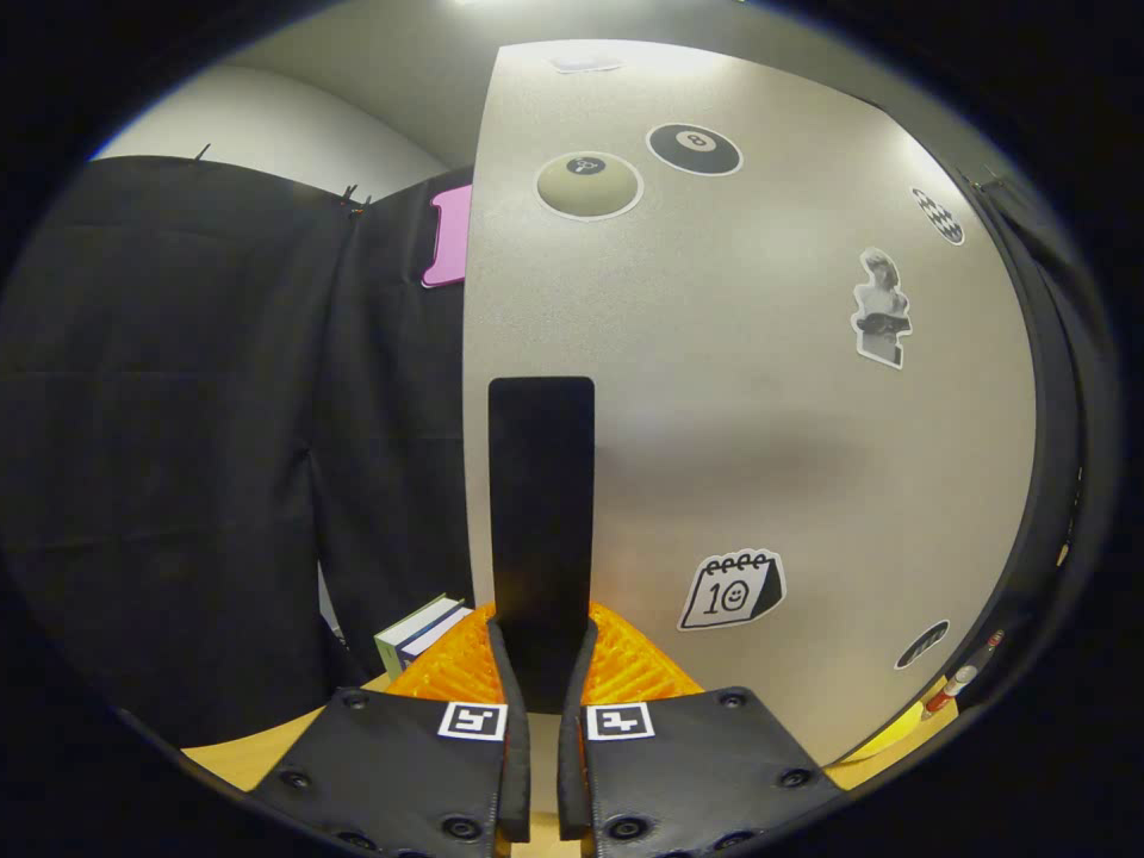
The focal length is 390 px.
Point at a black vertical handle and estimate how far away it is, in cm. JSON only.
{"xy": [538, 406], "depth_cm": 11.5}
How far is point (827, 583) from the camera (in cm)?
13.9
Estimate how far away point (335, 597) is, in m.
0.90
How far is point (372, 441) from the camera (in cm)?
84.5
